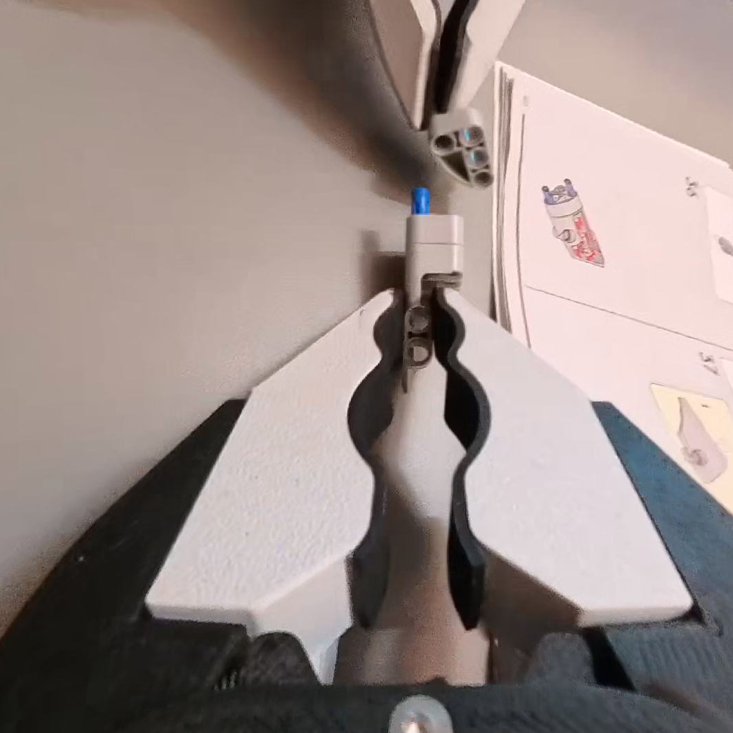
Q: At what distance from the camera does point (677, 519) appear? (Unit: cm)
A: 7.1 centimeters
Q: At what distance from the camera does point (469, 12) appear? (Unit: cm)
A: 13.3 centimeters
Q: At what distance from the camera does point (729, 635) appear? (Unit: cm)
A: 5.9 centimeters
Q: At what distance from the camera does point (660, 144) appear? (Unit: cm)
A: 22.2 centimeters
Q: At what distance from the camera does point (537, 543) appear? (Unit: cm)
A: 7.0 centimeters
Q: At what distance from the camera does point (644, 452) appear? (Unit: cm)
A: 8.1 centimeters
Q: What distance is point (237, 539) from the camera at? (Unit: cm)
A: 7.4 centimeters
Q: How far is point (660, 144) to point (729, 635)? (Unit: cm)
A: 22.4 centimeters
